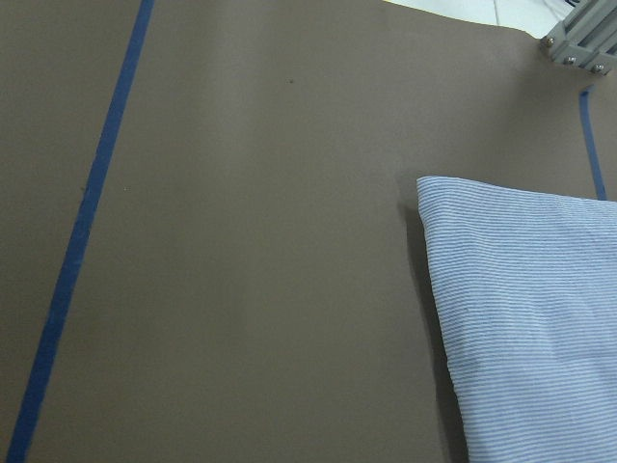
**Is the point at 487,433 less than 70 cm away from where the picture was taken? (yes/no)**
yes

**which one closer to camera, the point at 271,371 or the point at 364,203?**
the point at 271,371

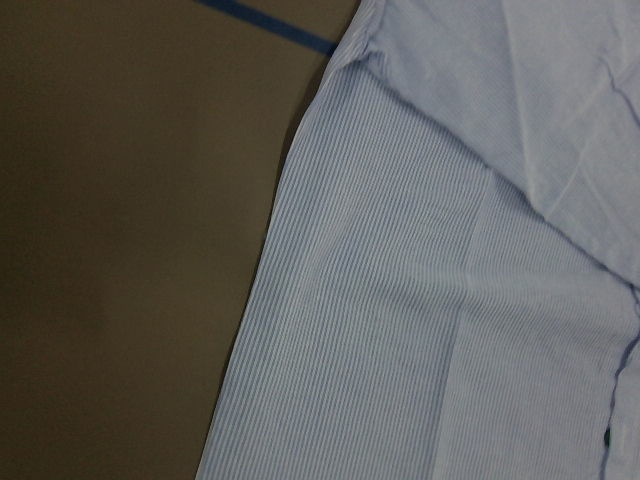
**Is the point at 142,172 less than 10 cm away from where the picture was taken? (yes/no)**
no

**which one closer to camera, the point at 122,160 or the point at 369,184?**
the point at 122,160

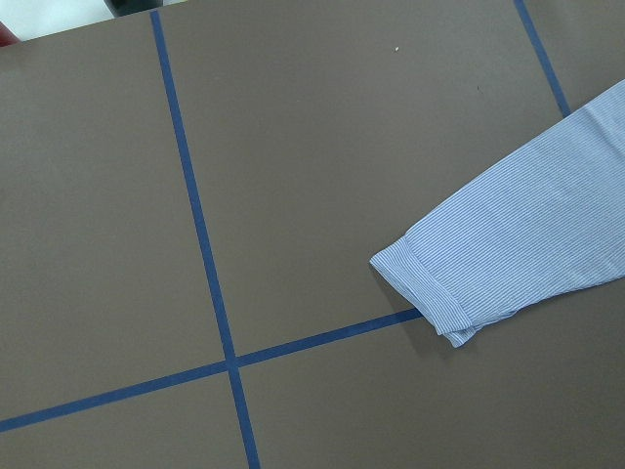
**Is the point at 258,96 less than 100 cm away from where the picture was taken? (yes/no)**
yes

